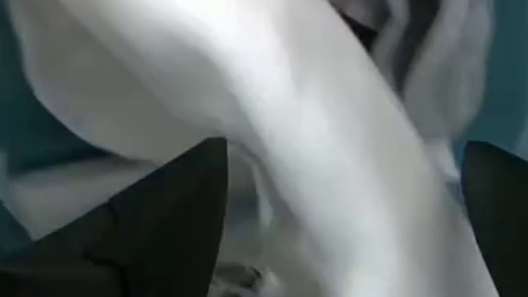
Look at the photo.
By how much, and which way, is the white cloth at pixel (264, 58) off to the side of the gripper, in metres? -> 0.017 m to the left.
